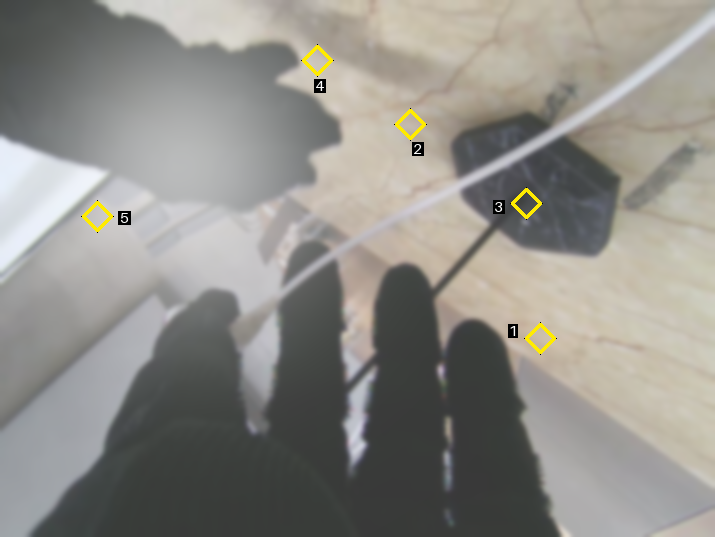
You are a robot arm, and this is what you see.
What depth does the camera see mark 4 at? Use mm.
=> 308
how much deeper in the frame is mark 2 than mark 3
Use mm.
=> 53
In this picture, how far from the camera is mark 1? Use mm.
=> 409
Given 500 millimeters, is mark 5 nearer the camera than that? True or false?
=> False
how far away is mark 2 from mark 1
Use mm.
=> 245
